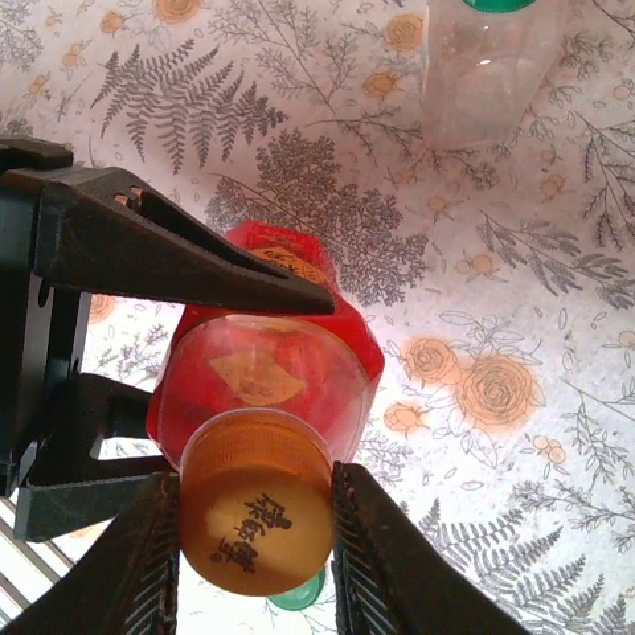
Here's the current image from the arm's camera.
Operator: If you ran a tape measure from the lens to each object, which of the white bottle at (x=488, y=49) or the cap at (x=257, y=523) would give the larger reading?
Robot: The white bottle
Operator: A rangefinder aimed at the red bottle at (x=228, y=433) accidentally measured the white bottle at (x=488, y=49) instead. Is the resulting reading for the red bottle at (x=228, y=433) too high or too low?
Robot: Too high
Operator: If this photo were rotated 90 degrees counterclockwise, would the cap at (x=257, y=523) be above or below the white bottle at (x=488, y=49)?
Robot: Below
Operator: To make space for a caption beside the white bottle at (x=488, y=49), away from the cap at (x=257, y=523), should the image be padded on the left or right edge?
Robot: Right
